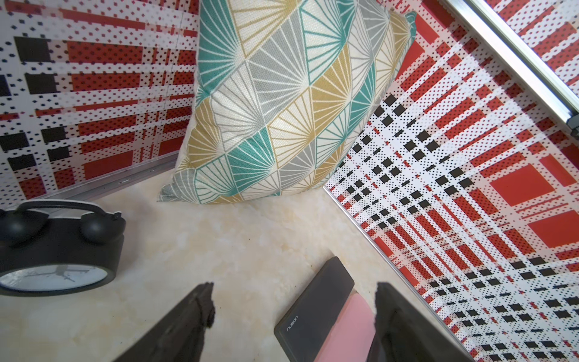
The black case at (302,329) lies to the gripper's right.
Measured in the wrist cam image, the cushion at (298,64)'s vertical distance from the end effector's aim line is 9 cm up.
